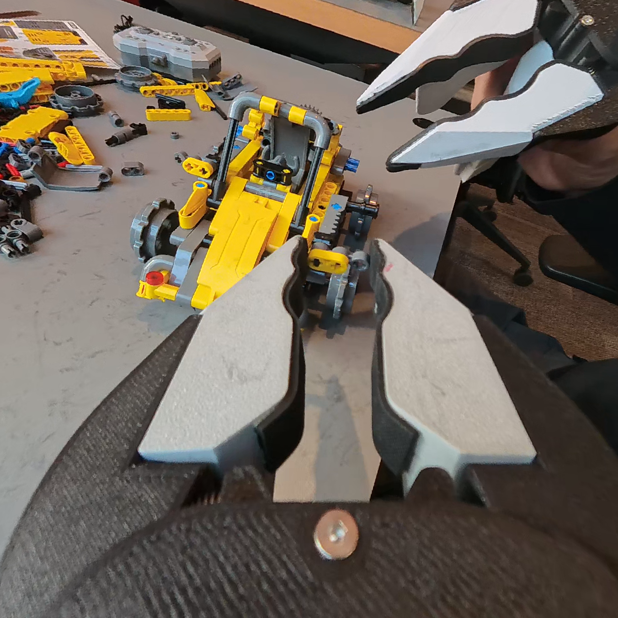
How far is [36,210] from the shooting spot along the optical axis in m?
0.250

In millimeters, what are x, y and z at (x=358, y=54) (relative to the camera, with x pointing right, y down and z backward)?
(76, -380, -509)

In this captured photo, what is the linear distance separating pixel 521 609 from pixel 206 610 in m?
0.037

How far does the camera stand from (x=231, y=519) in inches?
2.18

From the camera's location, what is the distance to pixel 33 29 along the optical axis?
444 mm

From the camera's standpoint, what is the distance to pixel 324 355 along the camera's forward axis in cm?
20.6

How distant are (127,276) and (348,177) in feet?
0.684

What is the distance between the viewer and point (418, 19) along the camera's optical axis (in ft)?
1.592

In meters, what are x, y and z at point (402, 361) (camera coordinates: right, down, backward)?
(0.021, 0.011, -0.081)

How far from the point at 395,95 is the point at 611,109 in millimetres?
97

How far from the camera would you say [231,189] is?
0.673ft

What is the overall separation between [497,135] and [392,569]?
0.541 ft

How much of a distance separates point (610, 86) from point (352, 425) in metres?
0.199

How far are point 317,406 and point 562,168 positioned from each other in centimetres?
21.8

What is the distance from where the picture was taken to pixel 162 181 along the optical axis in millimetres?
289

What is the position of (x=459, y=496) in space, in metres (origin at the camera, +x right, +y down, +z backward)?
(0.027, 0.033, -0.066)

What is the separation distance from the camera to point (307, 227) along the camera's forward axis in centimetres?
19.3

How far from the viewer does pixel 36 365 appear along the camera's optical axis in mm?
185
